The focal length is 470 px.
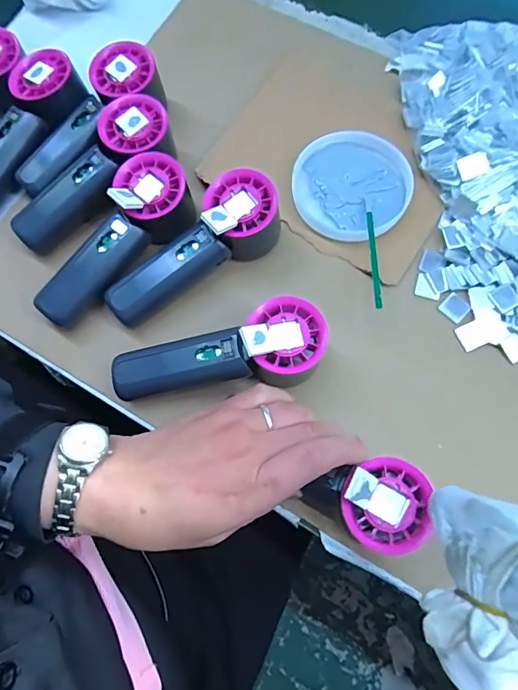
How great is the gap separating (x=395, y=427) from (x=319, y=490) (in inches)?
3.29

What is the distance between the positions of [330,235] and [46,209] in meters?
0.24

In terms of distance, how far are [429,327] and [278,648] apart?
0.85 m

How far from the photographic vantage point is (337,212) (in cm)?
41.2

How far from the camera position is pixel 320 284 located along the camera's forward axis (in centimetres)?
39.7

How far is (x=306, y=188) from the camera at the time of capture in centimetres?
41.9

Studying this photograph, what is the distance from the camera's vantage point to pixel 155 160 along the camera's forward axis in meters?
0.38

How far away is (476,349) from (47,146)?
394 mm

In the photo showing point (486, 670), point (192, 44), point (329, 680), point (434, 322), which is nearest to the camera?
point (486, 670)

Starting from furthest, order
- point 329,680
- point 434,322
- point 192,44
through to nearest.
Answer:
point 329,680, point 192,44, point 434,322

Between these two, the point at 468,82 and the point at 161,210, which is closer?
the point at 161,210

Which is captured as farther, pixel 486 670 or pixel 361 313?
pixel 361 313

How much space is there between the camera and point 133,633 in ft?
1.07

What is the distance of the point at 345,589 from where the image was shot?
98.5cm

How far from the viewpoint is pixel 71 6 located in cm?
49.2

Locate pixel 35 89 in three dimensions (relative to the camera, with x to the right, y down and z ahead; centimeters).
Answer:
(-18.9, -21.6, 40.1)

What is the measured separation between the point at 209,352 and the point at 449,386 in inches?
7.46

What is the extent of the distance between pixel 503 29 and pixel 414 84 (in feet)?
0.33

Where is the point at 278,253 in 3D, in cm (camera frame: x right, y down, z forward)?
(1.7, -7.9, 40.9)

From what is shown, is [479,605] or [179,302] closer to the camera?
[479,605]

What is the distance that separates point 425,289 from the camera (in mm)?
392

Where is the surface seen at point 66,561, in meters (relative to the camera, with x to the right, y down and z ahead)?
(-0.122, 0.137, 0.302)

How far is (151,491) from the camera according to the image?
0.879ft
